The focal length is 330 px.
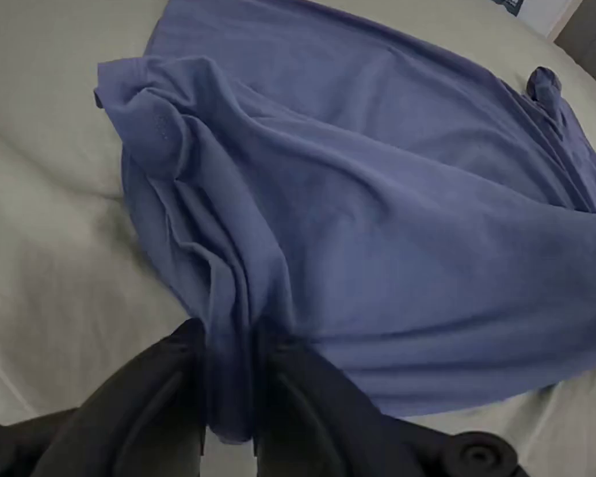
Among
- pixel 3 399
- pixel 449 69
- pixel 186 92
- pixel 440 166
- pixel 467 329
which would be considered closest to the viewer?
pixel 3 399

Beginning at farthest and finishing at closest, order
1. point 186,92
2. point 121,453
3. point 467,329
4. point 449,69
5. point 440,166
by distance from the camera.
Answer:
1. point 449,69
2. point 440,166
3. point 467,329
4. point 186,92
5. point 121,453

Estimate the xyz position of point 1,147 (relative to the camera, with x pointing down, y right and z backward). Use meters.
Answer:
(-0.041, -0.146, -0.110)

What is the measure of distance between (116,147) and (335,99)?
13.7 centimetres

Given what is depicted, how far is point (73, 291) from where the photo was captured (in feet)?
0.350

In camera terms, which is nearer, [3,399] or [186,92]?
[3,399]

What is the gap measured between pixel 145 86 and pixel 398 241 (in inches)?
5.68

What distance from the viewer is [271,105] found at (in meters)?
0.172

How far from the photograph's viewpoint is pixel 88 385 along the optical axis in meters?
0.097

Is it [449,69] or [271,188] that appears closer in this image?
[271,188]

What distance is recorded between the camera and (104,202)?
12.4 centimetres

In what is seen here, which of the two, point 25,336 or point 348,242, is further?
point 348,242

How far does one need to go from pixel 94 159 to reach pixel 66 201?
2.5 cm

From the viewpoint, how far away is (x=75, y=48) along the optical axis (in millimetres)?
147

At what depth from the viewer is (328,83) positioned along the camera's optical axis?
203 mm

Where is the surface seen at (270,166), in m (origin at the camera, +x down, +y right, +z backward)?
(-0.032, -0.012, -0.142)

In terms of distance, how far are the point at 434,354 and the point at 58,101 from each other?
23.5 cm

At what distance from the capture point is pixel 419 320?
0.153 m

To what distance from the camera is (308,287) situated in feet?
0.434

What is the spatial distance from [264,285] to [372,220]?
6.3cm

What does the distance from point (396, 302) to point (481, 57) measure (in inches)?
15.42

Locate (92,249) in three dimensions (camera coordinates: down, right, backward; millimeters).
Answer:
(7, -83, -115)

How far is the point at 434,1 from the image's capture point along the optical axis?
416mm
